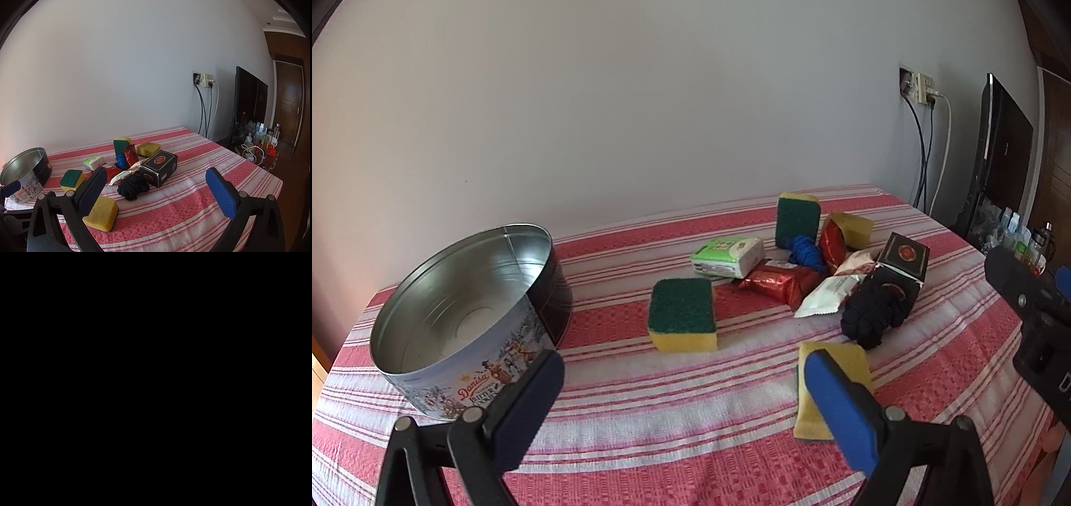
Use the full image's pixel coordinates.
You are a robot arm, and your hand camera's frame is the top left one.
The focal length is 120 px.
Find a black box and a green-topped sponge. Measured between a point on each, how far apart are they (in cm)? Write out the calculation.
Black box: at (159, 169), depth ~ 26.4 cm
Green-topped sponge: at (72, 179), depth ~ 23.9 cm
Difference in the image plane ~ 22.7 cm
Depth difference = 26.4 - 23.9 = 2.5 cm
Total distance = sqrt(difference in the image plane**2 + depth difference**2) = sqrt(22.7**2 + 2.5**2) = 22.8 cm
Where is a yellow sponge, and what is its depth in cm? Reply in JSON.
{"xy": [102, 213], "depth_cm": 16.5}
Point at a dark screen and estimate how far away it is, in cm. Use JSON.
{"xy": [249, 106], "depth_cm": 67.3}
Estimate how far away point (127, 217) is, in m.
0.191
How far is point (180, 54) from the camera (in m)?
0.530
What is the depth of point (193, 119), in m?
0.710
